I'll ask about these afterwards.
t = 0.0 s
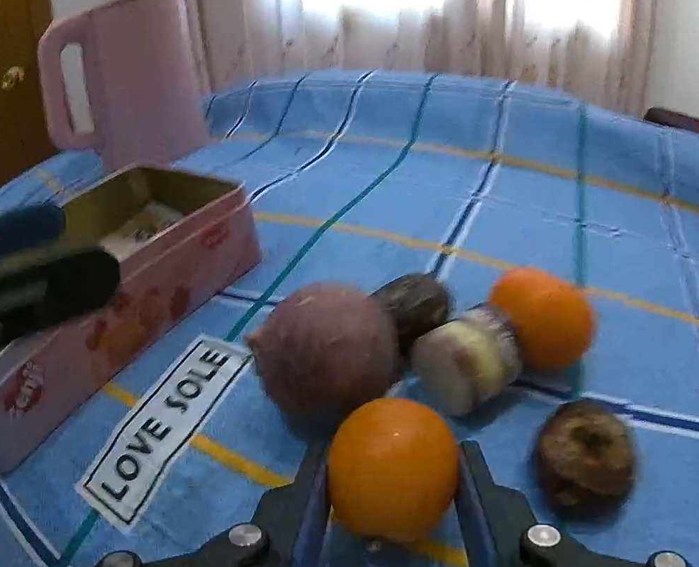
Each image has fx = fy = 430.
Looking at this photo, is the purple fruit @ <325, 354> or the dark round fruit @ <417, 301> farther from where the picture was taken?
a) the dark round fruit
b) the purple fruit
a) the dark round fruit

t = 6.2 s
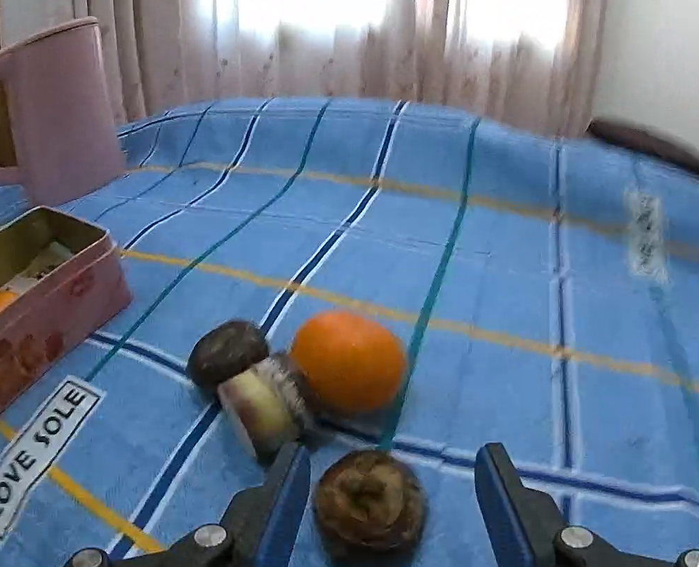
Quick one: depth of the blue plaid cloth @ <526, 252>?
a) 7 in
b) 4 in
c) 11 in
c) 11 in

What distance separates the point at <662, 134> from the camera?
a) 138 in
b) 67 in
b) 67 in

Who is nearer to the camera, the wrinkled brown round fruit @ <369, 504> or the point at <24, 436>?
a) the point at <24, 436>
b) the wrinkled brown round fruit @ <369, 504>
b) the wrinkled brown round fruit @ <369, 504>

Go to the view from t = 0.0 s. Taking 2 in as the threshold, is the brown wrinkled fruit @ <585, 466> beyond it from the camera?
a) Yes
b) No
a) Yes

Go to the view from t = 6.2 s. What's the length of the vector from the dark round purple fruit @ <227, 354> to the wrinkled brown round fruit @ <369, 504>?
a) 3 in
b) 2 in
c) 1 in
a) 3 in

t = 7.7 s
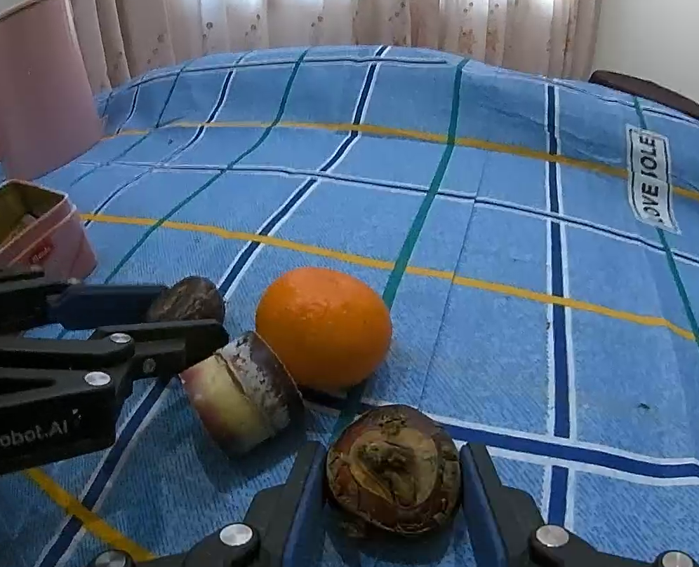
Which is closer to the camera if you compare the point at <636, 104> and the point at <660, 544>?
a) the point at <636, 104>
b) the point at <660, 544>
b) the point at <660, 544>

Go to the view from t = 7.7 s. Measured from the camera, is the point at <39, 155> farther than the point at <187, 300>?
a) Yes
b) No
a) Yes

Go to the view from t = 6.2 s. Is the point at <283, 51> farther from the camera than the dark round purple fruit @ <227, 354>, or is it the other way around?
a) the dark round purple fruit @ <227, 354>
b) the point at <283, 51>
b) the point at <283, 51>

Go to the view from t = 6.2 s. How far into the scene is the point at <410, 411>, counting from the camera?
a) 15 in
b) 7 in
b) 7 in

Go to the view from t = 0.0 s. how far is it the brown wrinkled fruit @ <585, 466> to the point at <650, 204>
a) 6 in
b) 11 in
b) 11 in

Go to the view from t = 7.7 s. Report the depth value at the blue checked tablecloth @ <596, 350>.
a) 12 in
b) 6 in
b) 6 in

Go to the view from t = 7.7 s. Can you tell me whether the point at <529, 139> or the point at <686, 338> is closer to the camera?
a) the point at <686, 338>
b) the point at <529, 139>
a) the point at <686, 338>

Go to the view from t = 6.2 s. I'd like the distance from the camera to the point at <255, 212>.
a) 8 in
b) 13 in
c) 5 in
b) 13 in

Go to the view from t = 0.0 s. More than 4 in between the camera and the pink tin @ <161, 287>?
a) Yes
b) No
a) Yes

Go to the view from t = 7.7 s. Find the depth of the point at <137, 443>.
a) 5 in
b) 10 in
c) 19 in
a) 5 in

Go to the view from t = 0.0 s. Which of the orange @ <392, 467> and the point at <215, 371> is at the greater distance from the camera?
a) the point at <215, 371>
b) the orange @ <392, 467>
a) the point at <215, 371>

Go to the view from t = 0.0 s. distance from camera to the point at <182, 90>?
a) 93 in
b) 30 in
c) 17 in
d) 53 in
c) 17 in

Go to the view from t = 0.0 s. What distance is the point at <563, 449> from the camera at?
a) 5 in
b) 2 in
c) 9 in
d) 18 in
a) 5 in

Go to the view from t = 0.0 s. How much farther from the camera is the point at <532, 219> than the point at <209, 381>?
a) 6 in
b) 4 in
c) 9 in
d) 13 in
b) 4 in

